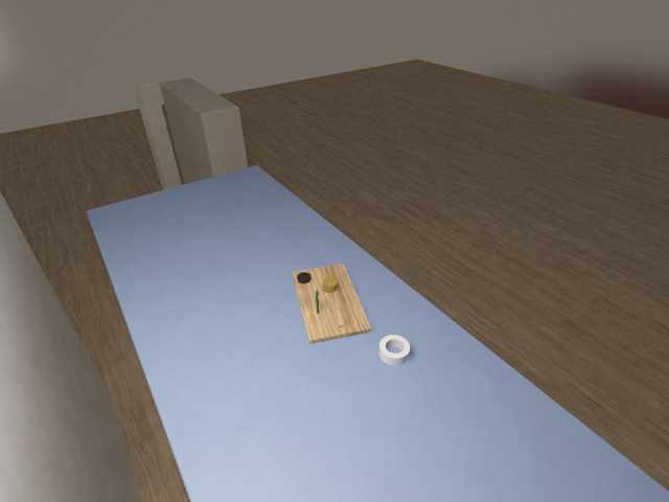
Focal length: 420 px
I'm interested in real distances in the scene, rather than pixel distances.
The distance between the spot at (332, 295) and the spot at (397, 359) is 20.0 cm.
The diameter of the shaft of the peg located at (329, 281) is 3.1 cm.
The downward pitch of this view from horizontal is 36°.
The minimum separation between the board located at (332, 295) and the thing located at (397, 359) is 3.6 cm.
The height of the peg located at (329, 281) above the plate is 1.7 cm.
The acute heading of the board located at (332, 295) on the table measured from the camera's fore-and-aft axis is 13°.
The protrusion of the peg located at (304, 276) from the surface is 0.7 cm.
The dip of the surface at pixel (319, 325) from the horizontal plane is 0°.
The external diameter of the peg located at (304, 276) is 3.0 cm.
